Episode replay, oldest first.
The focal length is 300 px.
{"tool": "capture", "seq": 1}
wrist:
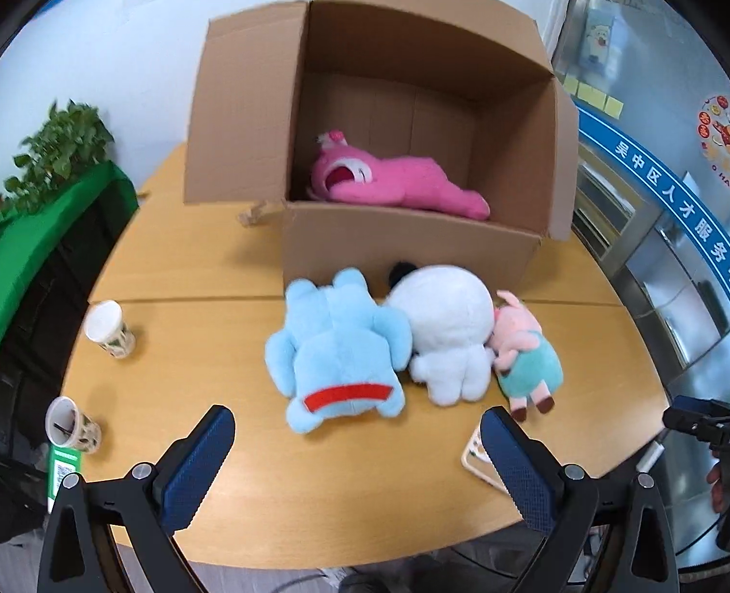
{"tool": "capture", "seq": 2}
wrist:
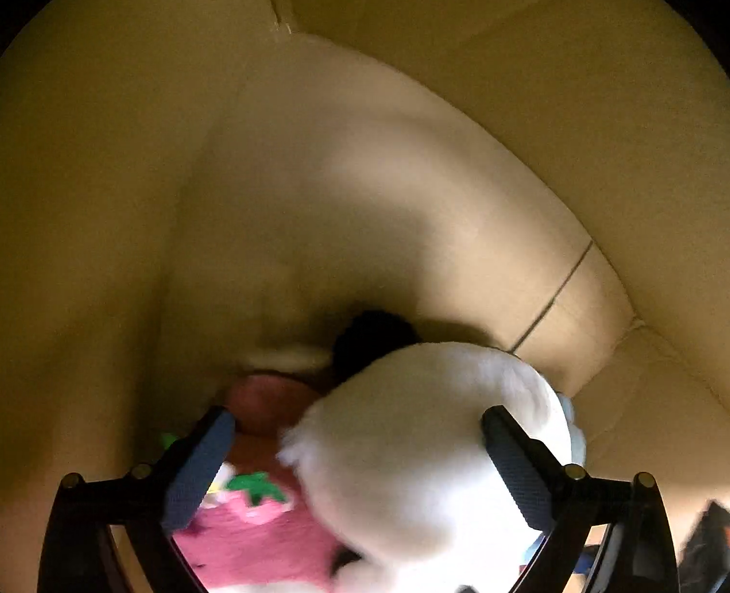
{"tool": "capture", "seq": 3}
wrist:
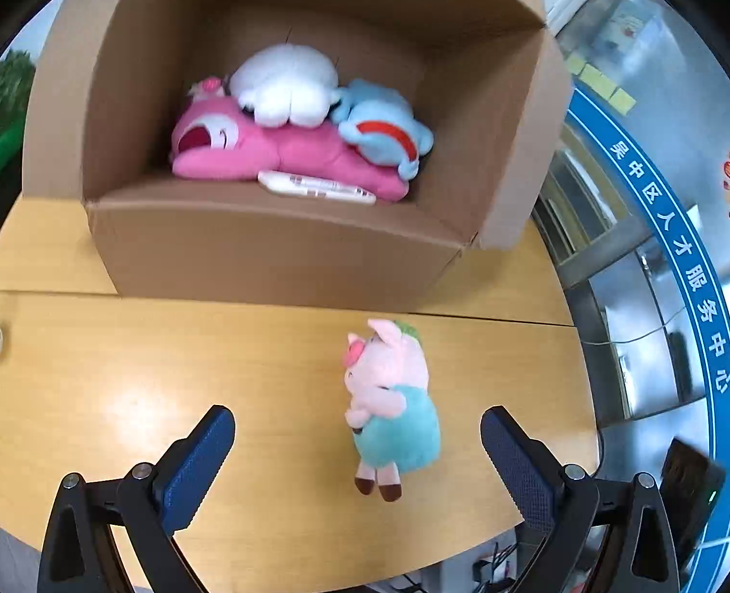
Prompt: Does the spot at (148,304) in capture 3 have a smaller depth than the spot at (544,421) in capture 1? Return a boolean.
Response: true

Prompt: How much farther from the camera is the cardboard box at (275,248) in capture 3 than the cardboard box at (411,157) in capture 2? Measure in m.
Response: 0.136

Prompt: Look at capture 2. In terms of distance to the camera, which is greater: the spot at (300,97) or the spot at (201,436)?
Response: spot at (300,97)

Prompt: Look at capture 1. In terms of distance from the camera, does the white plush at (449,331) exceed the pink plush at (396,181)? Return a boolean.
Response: false

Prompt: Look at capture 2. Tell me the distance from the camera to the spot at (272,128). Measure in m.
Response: 0.140

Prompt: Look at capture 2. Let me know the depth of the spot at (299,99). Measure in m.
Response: 0.136

